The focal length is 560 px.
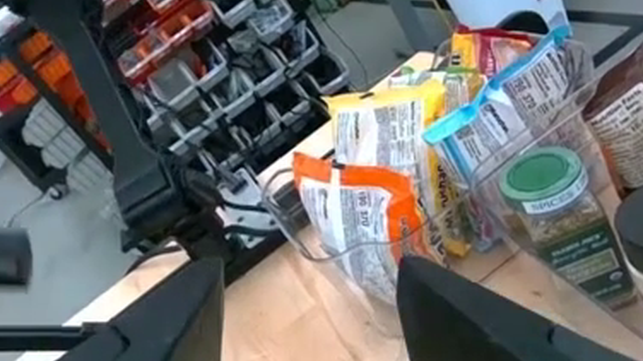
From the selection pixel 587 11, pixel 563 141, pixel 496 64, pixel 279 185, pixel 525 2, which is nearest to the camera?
pixel 563 141

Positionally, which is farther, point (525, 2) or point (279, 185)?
point (525, 2)

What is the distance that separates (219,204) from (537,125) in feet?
1.180

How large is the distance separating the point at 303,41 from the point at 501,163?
1.957 meters

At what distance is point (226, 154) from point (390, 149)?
6.162ft

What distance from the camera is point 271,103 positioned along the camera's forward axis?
7.487 feet

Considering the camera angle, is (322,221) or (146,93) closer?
(322,221)

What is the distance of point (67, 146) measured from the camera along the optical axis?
2.508 metres

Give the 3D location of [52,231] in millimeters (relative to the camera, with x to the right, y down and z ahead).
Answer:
(-1889, 360, 3670)

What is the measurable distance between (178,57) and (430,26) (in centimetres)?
133.5

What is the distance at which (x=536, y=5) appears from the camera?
7.070 ft

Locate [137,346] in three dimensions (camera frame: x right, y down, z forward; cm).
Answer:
(-2.3, 2.0, 6.6)

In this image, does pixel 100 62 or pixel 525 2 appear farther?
pixel 525 2

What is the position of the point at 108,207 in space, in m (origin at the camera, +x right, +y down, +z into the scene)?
(-1.139, 0.146, 2.837)

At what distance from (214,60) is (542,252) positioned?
199.2 cm

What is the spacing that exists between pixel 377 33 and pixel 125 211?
10.002 feet

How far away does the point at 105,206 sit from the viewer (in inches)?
109.78

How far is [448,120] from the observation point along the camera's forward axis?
1.276 ft

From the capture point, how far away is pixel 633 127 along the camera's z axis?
0.353 meters

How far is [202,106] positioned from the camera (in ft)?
7.267

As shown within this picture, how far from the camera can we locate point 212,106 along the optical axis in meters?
2.226

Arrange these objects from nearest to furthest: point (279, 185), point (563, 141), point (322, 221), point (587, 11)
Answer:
point (563, 141), point (322, 221), point (279, 185), point (587, 11)

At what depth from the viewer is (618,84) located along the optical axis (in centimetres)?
35.1
